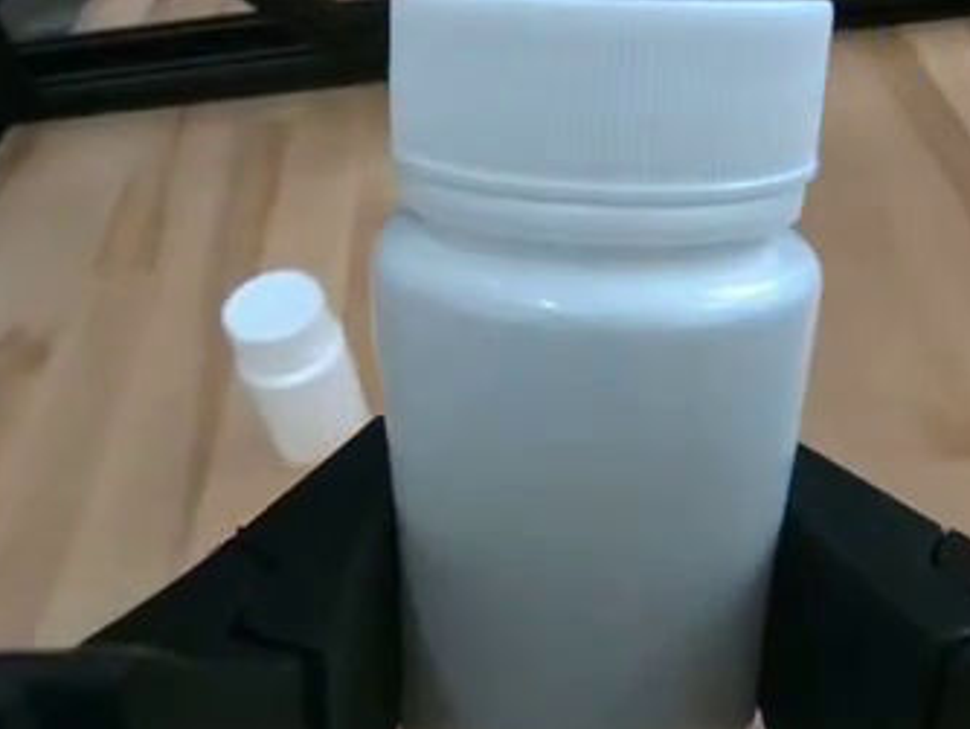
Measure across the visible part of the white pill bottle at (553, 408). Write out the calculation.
Physical size ≈ 3.3 cm
Endpoints: (384, 401), (799, 419)
Size in pixels = sqrt((799 - 384)^2 + (419 - 401)^2) = 415 px
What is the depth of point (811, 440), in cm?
34.6
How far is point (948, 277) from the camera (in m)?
0.396
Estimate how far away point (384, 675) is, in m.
0.081
